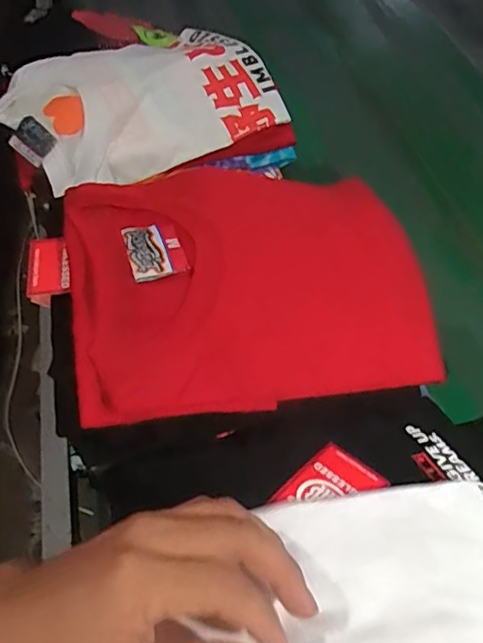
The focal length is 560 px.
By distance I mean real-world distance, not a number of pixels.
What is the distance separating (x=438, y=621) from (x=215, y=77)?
543 mm

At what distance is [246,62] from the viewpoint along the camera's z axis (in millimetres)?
625

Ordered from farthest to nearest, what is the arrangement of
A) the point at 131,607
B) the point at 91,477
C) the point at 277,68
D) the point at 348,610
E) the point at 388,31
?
the point at 388,31 → the point at 277,68 → the point at 91,477 → the point at 348,610 → the point at 131,607

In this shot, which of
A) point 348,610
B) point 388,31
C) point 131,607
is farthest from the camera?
point 388,31

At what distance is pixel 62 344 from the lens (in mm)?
383

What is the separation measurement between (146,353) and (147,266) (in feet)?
0.198

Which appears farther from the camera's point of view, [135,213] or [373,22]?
[373,22]

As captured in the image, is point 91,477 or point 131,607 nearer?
point 131,607

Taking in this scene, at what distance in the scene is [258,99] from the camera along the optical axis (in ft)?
2.001

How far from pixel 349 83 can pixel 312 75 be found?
0.398 feet

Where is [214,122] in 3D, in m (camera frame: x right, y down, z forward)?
(-0.030, -0.215, 0.596)

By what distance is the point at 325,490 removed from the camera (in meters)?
0.367

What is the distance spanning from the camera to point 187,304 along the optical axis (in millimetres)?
381

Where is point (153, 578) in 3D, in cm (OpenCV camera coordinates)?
(-3.6, 10.6, 23.3)

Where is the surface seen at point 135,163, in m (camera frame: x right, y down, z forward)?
(-0.111, -0.166, 0.580)

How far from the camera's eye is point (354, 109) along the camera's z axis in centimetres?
104.8

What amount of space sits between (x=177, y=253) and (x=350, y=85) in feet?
2.931

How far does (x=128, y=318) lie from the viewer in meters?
0.369

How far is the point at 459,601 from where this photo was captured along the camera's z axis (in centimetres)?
31.0

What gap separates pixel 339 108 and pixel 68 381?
0.836m

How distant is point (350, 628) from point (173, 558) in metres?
0.105

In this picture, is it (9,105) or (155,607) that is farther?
(9,105)

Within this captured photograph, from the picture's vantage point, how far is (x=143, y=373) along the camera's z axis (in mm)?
364
